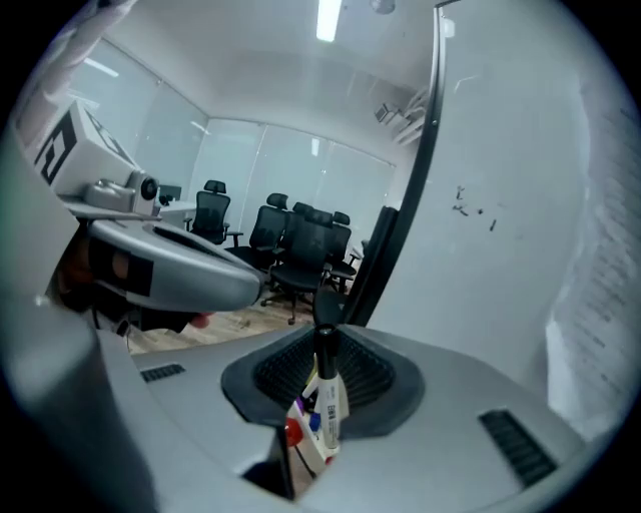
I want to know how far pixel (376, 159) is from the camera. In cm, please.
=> 227.5 centimeters.
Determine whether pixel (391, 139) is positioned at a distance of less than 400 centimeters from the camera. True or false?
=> true
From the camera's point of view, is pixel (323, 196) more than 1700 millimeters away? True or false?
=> true
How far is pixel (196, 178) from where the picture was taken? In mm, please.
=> It's roughly 2109 millimeters from the lens.
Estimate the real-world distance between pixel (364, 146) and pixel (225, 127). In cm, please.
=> They're about 244.2 centimeters apart.
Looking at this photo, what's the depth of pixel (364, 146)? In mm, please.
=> The camera is 2202 millimeters from pixel (364, 146).
